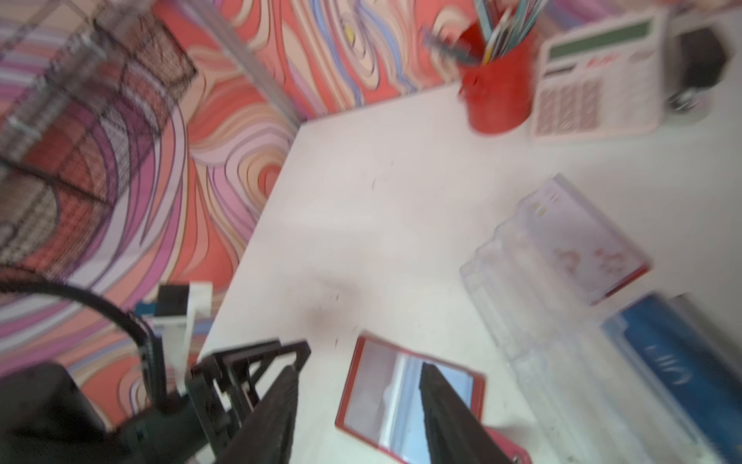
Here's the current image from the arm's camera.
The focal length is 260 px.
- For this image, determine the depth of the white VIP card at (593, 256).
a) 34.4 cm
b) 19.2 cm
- b
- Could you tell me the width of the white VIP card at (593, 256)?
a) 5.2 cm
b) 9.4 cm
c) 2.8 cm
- a
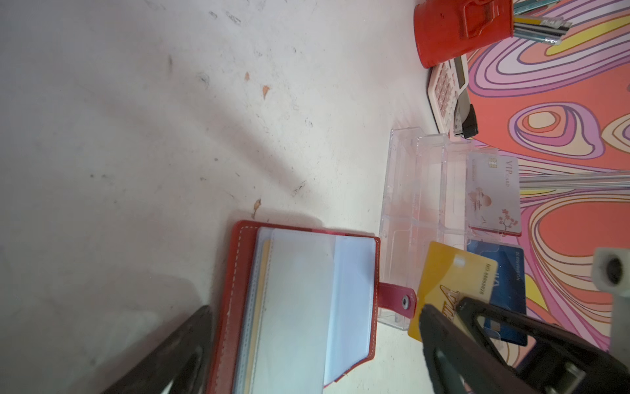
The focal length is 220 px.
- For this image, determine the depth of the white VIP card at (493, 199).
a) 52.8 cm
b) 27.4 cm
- b
